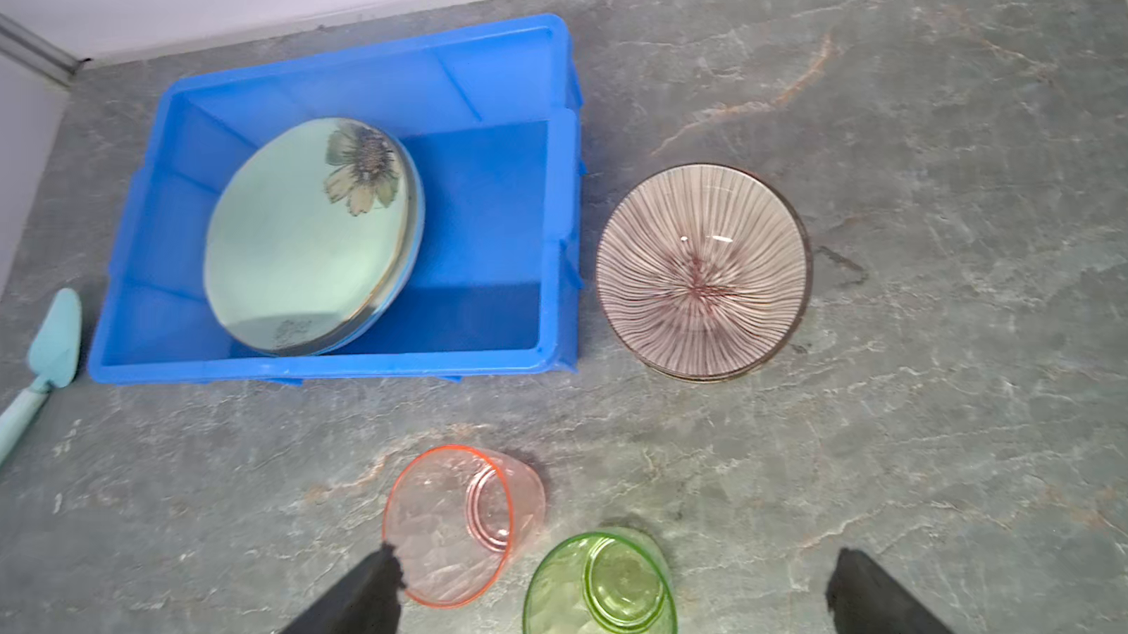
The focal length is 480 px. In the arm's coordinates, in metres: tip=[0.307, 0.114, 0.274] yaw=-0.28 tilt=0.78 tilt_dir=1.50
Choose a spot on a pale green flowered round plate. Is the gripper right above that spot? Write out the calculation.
Pale green flowered round plate: at (298, 244)
Where the gripper would land: (683, 493)
Error right in the image ≈ -0.323 m
Error up in the image ≈ 0.191 m
Image right, in the arm's axes = (cos(yaw), sin(yaw)) = (cos(-0.28), sin(-0.28)) = (0.961, -0.276)
Image up, in the arm's axes = (-sin(yaw), cos(yaw)) = (0.276, 0.961)
Move = error right · image right + error up · image up = -0.323 · (0.961, -0.276) + 0.191 · (0.276, 0.961) = (-0.258, 0.273) m
Goal = tip + move = (0.307, 0.114) + (-0.258, 0.273) = (0.049, 0.387) m
Length of the move = √((-0.258)² + 0.273²) = 0.376 m
Lined up (within 0.02 m)? 0.376 ≥ 0.02, so no
